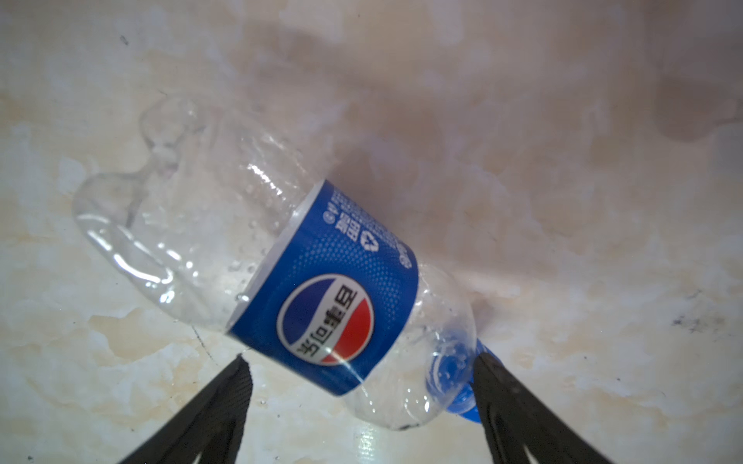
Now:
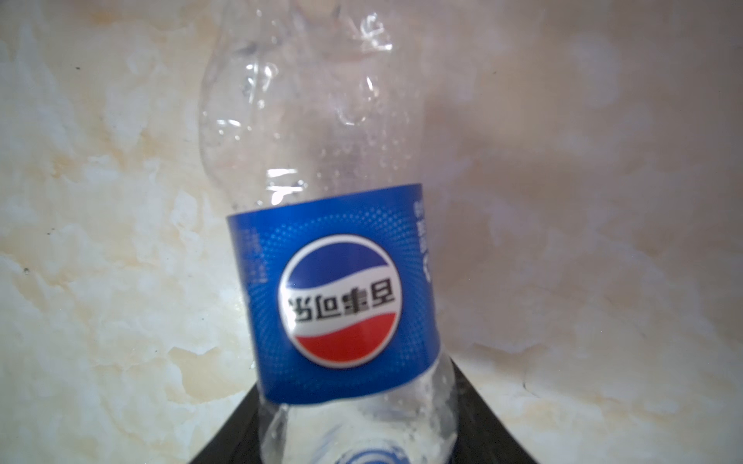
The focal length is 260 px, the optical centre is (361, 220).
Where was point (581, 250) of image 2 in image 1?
[444, 175]
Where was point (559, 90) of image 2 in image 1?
[415, 31]
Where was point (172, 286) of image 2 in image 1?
[76, 256]
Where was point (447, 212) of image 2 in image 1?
[332, 153]
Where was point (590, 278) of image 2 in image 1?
[453, 198]
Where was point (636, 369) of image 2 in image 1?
[491, 266]
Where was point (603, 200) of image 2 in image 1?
[458, 130]
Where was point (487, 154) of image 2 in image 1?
[360, 95]
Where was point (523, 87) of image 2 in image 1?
[385, 29]
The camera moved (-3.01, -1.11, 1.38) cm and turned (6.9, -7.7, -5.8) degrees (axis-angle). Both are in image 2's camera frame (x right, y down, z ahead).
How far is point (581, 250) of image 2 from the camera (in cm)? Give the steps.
In image 1: (444, 175)
Lens distortion: small
Corrected for the turn = (444, 175) rotated by (-6.9, 7.7, 5.8) degrees = (486, 216)
Parallax in x = 486 − 581 = -95 px
Pixels from centre = 486 − 361 = 125 px
Depth = (focal length × move right − pixels from centre × move ahead) ÷ parallax = (260 × (-3.01) − 125 × 1.38) ÷ (-95) = (-782.6 − 172.5) ÷ (-95) = -955.1 ÷ (-95) = 10.1 cm
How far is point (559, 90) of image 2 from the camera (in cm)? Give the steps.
In image 1: (415, 31)
Lens distortion: small, but non-square pixels can throw off triangulation
Estimated depth ≈ 9.6 cm
